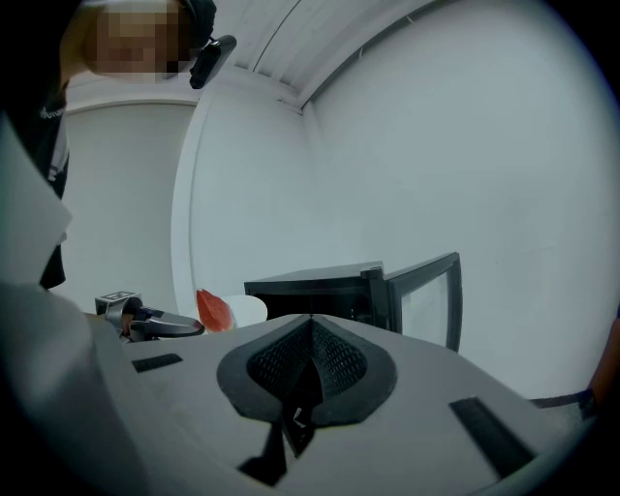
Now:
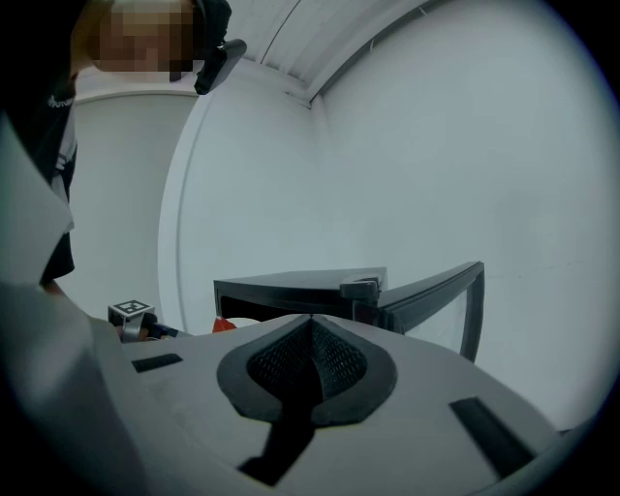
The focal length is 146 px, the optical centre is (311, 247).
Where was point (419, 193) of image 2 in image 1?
[406, 191]
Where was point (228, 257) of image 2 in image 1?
[238, 259]
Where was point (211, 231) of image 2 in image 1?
[221, 236]
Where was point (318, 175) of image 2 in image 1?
[313, 178]
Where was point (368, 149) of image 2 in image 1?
[359, 152]
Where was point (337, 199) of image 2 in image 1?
[332, 199]
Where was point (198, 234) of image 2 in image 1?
[209, 240]
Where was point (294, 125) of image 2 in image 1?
[288, 131]
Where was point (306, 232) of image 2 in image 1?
[306, 232]
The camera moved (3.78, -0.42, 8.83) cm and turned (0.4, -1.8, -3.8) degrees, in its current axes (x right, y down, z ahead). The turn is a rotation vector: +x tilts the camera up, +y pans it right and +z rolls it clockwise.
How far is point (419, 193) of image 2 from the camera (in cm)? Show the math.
Match in image 1: (406, 191)
Lens distortion: too large to triangulate
Estimated depth ≈ 61.1 cm
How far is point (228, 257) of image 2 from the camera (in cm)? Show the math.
Match in image 1: (238, 259)
Lens distortion: too large to triangulate
Estimated depth ≈ 67.4 cm
